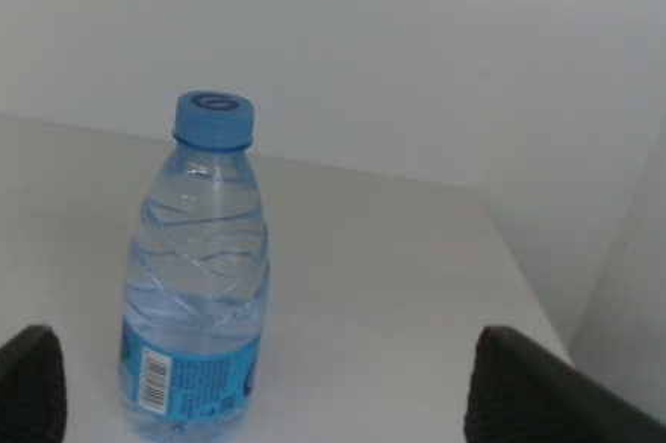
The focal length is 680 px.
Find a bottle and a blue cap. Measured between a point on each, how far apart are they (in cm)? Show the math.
Bottle: pixel (197, 275), depth ≈ 27.7 cm
Blue cap: pixel (214, 114), depth ≈ 26.7 cm
Difference across the image ≈ 6.5 cm
Depth difference = 27.7 - 26.7 = 1.0 cm
Total distance = √(difference across the image² + depth difference²) = √(6.5² + 1.0²) = 6.6 cm
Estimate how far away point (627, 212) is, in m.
0.658
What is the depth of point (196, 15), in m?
0.614
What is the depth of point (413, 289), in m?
0.480
